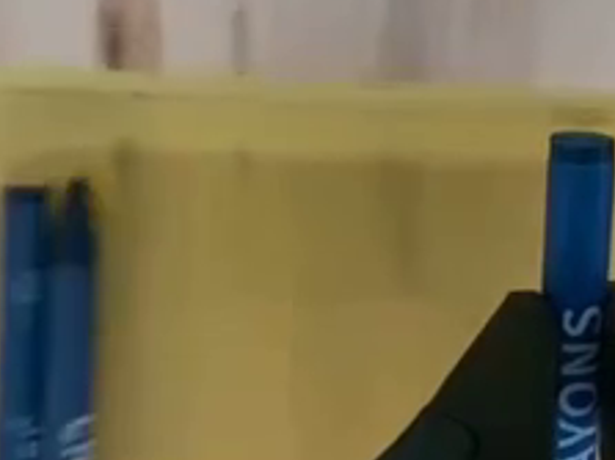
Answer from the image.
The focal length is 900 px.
Prompt: The blue crayon located at 577,309 or the yellow bin located at 384,271: which one is farther away from the camera?
Response: Of the blue crayon located at 577,309 and the yellow bin located at 384,271, the one with the larger depth is the yellow bin.

Prompt: What's the depth of the spot at pixel 128,309 in this frame, in inches?
Response: The spot at pixel 128,309 has a depth from the camera of 6.2 in.

Prompt: Is the spot at pixel 608,95 nearer the camera than the spot at pixel 575,265 is? (yes/no)
Response: No.

Prompt: quick q: the spot at pixel 290,417 under 3 in from the cam? (yes/no)
Response: No.

